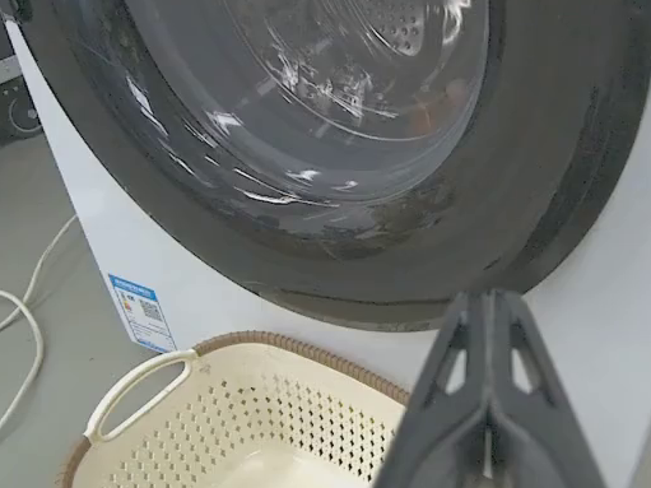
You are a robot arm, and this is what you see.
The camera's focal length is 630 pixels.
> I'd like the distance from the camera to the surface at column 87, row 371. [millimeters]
about 863 millimeters
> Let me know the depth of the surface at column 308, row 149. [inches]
about 21.5 inches
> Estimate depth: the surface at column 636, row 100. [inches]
about 11.2 inches
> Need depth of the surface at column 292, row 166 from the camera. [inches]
about 21.6 inches
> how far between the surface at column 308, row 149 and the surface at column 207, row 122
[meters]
about 0.086 meters
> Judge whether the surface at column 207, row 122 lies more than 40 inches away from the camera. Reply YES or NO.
NO
